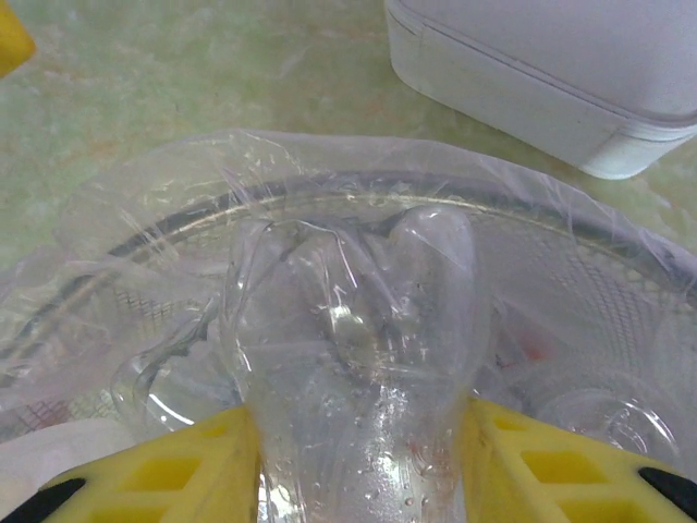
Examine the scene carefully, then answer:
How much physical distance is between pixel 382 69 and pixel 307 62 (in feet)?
0.248

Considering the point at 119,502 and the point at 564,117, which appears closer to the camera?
the point at 119,502

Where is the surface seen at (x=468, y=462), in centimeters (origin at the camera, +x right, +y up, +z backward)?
(2.4, -4.0, -8.5)

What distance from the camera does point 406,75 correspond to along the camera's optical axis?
1.245 feet

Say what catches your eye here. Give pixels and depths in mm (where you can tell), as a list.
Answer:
- clear bottle (354, 327)
- loose bag liner (131, 185)
- white box (566, 76): 287 mm

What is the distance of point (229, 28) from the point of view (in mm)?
436

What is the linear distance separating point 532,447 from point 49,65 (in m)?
0.596

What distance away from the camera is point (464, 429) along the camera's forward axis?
88 mm

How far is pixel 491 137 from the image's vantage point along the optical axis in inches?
14.95

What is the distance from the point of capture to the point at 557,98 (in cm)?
29.1

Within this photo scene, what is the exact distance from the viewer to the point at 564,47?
0.288 metres

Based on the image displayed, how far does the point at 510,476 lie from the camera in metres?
0.063

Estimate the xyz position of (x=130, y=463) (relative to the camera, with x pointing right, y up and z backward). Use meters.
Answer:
(-0.037, -0.033, -0.070)

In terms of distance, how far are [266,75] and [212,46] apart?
71mm

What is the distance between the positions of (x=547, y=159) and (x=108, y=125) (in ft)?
1.445

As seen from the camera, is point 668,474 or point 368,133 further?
point 368,133

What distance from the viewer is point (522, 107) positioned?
319 millimetres

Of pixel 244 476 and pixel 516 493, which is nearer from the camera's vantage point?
pixel 516 493
